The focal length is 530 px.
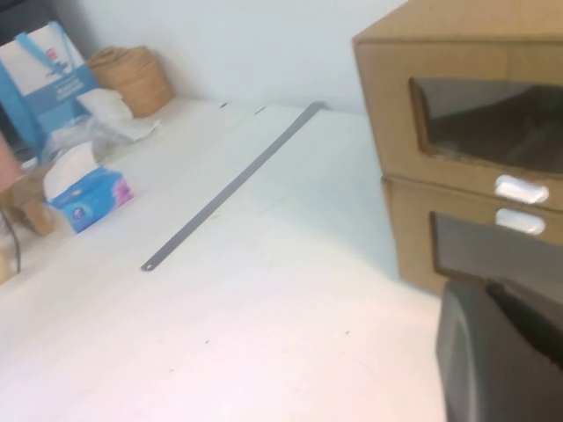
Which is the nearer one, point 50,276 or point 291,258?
point 291,258

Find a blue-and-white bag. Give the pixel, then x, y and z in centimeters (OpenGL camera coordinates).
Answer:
[45, 83], at (-56.0, 34.1, -131.5)

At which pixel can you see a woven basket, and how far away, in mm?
(136,80), 1397 mm

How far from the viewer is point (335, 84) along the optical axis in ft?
3.477

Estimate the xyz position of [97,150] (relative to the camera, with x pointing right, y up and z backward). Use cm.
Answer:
(-43.2, 17.6, -130.7)

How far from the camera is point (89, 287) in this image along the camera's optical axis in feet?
2.678

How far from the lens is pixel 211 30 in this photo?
3.992 ft

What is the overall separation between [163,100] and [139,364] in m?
0.984

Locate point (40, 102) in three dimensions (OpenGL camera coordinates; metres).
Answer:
(-0.572, 0.296, -1.314)

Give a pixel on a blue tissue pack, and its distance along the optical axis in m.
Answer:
(89, 192), 0.984 m

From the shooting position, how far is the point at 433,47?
406 millimetres

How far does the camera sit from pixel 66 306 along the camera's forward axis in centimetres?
79.2

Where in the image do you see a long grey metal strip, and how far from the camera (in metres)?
[233,184], 0.959 metres

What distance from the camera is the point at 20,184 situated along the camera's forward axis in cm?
108.2

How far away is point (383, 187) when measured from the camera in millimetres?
552

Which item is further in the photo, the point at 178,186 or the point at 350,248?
the point at 178,186

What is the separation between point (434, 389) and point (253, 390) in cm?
18.0

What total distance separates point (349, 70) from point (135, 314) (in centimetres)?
60.4

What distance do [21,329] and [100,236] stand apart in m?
0.223

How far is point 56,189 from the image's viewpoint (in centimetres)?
98.4
